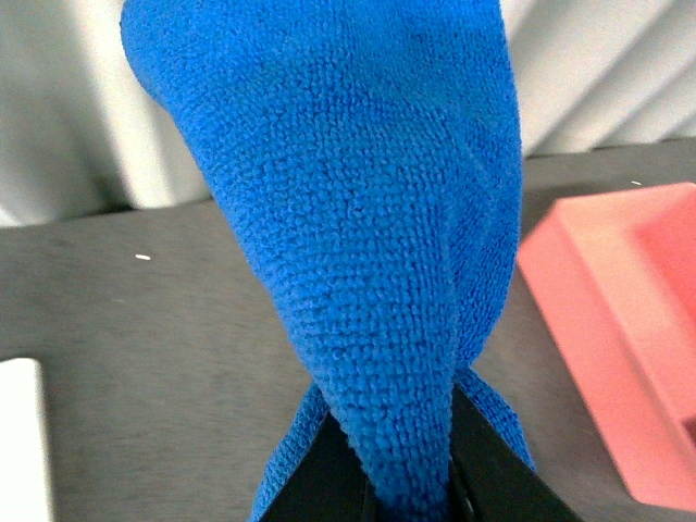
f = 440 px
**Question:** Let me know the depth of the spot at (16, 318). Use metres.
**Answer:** 0.382

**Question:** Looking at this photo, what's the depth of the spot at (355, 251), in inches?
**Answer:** 2.7

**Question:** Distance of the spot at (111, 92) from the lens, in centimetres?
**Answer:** 35.3

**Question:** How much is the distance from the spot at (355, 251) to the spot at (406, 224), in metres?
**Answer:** 0.010

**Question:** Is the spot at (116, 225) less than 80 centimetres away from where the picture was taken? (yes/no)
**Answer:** yes

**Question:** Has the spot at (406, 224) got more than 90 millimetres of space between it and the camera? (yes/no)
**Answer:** no

